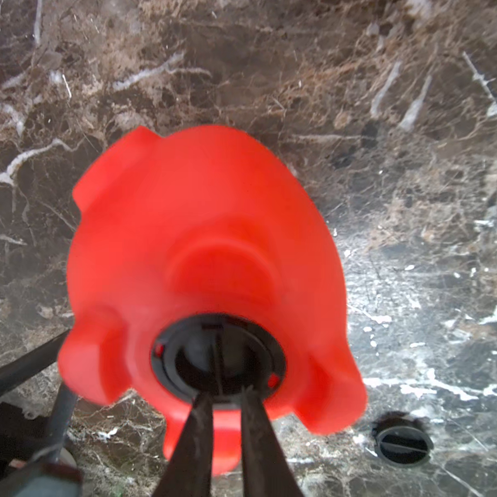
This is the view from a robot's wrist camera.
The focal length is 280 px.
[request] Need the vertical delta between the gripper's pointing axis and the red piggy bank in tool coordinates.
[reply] up 0.041 m
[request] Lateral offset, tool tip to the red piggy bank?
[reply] left 0.006 m
